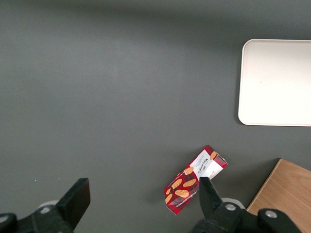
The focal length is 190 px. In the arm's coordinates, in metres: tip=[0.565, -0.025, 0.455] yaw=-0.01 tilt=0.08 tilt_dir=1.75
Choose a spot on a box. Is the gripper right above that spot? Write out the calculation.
Box: pixel (195, 180)
Spot straight below the gripper: (154, 123)
Error right in the image ≈ 0.120 m
Error up in the image ≈ -0.159 m
Image right, in the arm's axes = (cos(yaw), sin(yaw)) = (cos(-0.01), sin(-0.01)) = (1.000, -0.010)
Image up, in the arm's axes = (-sin(yaw), cos(yaw)) = (0.010, 1.000)
Move = error right · image right + error up · image up = 0.120 · (1.000, -0.010) + (-0.159) · (0.010, 1.000) = (0.118, -0.160) m
Goal = tip + move = (0.565, -0.025) + (0.118, -0.160) = (0.683, -0.185) m
Distance to move = √(0.118² + (-0.160)²) = 0.199 m
Lined up (within 0.02 m)? 0.199 ≥ 0.02, so no
